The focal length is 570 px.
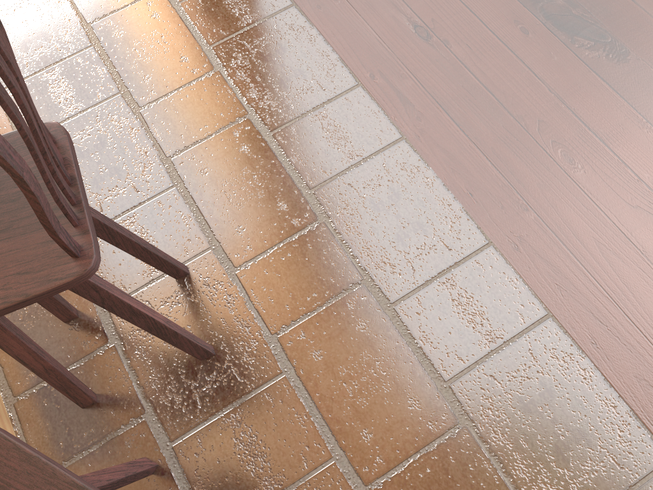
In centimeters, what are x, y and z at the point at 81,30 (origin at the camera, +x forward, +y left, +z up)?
(245, 106, 93)

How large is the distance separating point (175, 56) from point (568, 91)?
1576mm

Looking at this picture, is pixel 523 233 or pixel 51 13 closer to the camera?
pixel 523 233

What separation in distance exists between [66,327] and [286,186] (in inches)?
35.4

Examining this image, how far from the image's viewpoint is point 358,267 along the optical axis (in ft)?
6.34

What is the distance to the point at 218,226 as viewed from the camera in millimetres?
2028

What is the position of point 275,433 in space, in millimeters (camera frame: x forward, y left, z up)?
(1734, 157, -578)

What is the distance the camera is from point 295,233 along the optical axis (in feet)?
6.55

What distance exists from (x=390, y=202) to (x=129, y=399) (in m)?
1.10

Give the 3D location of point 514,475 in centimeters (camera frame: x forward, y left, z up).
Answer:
(165, -55, -67)

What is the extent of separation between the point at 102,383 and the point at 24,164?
123 centimetres

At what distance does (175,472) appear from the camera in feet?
5.60

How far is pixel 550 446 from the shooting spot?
1.67 metres

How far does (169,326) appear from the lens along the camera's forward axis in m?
1.55

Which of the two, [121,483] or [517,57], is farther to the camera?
[517,57]

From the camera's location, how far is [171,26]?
242cm

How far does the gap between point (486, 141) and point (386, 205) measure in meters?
0.46

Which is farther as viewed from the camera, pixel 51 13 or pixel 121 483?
pixel 51 13

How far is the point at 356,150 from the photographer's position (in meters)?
2.12

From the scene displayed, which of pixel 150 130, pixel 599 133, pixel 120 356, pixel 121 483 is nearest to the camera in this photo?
pixel 121 483

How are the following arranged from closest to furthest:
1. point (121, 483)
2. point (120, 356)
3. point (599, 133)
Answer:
point (121, 483), point (120, 356), point (599, 133)

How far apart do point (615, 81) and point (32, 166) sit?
6.68 ft

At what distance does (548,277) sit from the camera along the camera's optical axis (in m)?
1.87
